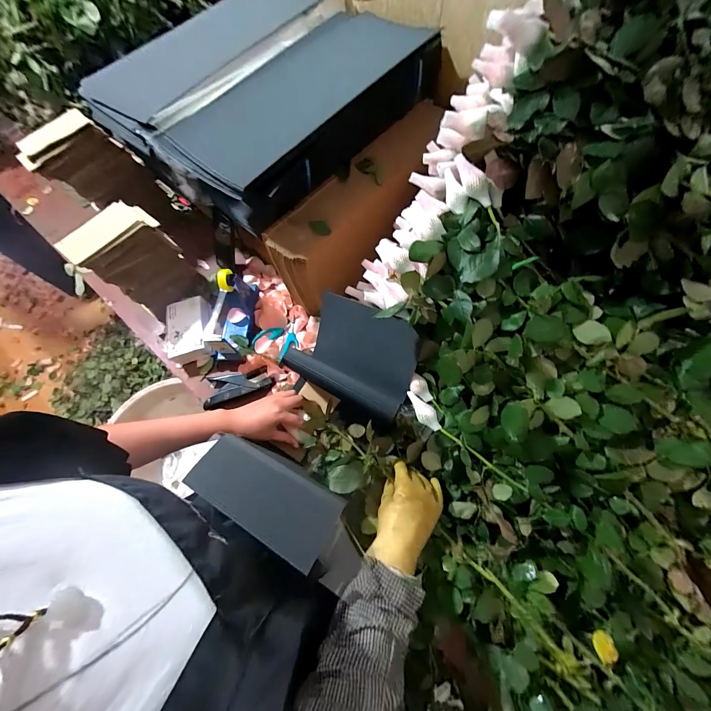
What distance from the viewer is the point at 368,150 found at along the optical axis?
681mm

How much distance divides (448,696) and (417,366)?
109.9 centimetres

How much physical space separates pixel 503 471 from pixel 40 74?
5.417 feet

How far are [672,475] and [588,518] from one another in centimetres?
13.5

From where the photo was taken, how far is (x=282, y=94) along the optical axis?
2.529ft

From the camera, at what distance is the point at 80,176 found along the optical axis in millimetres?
651

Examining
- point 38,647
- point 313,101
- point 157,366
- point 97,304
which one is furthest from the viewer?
point 97,304

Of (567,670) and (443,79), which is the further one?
(443,79)

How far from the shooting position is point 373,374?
0.576m

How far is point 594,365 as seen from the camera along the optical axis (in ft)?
1.386

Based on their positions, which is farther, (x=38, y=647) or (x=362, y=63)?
(x=362, y=63)

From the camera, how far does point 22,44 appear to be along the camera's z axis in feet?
2.864

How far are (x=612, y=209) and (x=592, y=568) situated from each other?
0.489 meters

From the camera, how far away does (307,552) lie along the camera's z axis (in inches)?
15.06

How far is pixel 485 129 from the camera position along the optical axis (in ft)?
1.455

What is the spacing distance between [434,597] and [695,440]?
1.414 ft

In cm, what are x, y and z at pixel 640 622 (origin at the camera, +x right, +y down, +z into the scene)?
(42.2, 39.6, 44.2)

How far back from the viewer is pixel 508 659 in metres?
0.438

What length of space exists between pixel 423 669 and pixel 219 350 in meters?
1.208

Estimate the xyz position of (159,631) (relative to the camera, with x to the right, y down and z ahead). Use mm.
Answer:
(-116, 163, 176)

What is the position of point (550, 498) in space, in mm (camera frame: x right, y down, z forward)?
(329, 241, 502)

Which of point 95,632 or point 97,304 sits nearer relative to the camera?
point 95,632

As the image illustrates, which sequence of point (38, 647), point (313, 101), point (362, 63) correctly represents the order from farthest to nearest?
point (313, 101), point (362, 63), point (38, 647)
